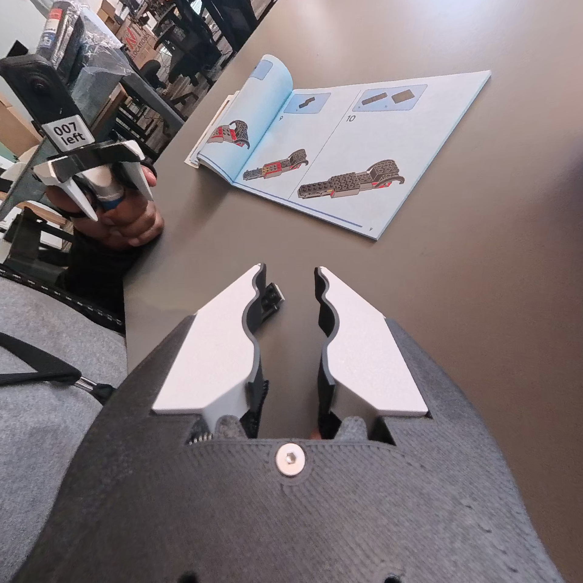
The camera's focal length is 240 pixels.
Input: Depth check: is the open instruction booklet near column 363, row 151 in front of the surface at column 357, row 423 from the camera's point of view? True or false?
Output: False
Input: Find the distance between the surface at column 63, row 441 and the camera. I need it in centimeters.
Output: Looks like 20.0 cm.
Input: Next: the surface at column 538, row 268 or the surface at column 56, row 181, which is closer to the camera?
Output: The surface at column 538, row 268 is nearer the lens.
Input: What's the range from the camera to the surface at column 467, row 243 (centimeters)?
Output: Somewhere near 13.0 cm.
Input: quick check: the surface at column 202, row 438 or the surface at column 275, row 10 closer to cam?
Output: I'd say the surface at column 202, row 438.
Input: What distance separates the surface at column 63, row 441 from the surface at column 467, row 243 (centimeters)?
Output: It's about 32.4 cm.
